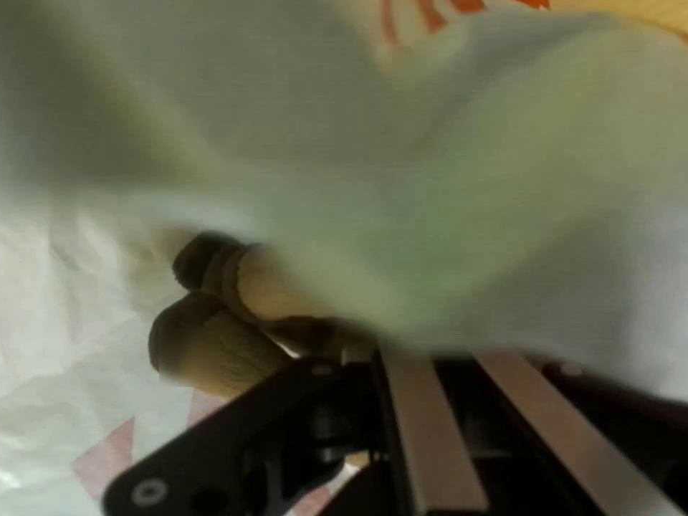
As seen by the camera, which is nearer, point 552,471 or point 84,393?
point 552,471

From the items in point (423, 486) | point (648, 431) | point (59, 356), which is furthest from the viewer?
point (59, 356)

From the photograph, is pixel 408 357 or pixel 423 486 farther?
pixel 408 357

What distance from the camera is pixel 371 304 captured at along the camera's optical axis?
0.140 metres

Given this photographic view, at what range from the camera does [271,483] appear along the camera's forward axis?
10.2cm

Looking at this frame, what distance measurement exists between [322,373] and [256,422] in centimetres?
2.3

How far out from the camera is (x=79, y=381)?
0.339 metres

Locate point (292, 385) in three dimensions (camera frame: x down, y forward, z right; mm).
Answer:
(27, 111, -11)

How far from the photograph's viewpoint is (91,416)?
35.5 centimetres

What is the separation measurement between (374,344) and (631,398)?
0.058 m

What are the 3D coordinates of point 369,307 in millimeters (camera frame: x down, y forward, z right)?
(13, 140, 7)

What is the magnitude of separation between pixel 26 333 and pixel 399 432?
29.7 centimetres

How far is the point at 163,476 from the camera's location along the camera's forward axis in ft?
0.269

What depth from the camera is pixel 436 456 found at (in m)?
0.085

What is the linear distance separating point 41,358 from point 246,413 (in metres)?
0.284

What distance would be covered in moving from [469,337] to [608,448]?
5.1cm

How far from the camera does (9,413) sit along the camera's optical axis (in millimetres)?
345

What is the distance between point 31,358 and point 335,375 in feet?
0.933

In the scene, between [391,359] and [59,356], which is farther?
[59,356]

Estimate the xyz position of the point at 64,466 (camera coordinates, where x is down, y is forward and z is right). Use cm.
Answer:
(15.2, 37.3, -20.4)

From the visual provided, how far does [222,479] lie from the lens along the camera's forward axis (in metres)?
0.083

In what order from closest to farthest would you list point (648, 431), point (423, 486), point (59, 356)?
point (423, 486) < point (648, 431) < point (59, 356)

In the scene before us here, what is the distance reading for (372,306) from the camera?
0.458ft
